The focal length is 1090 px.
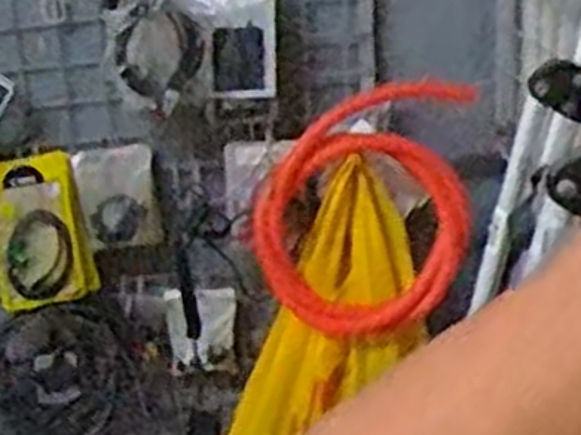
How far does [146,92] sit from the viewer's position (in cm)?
134.8

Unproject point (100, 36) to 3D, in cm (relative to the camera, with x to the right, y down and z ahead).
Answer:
(-22.7, -21.7, 130.6)

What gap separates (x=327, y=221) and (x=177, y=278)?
230mm

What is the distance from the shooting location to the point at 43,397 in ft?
4.97

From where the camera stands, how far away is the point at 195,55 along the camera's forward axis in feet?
4.34

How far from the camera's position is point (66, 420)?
153.7 cm

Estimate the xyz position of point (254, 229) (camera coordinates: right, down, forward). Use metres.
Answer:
(-0.047, 0.016, 1.418)

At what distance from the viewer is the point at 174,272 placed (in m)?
1.49

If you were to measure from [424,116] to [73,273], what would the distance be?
508 mm

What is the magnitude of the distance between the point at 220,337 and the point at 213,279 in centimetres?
10.7

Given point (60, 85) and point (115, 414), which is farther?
point (115, 414)

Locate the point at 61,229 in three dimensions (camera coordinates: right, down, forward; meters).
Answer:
(-0.301, 0.015, 1.420)

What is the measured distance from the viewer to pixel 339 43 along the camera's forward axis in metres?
1.45

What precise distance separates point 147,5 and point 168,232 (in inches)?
12.95

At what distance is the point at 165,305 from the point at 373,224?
307 millimetres

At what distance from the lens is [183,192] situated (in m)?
1.46

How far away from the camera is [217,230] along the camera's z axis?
144.7 cm

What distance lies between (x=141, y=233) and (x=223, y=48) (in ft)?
0.91

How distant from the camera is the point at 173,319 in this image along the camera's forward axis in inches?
59.63
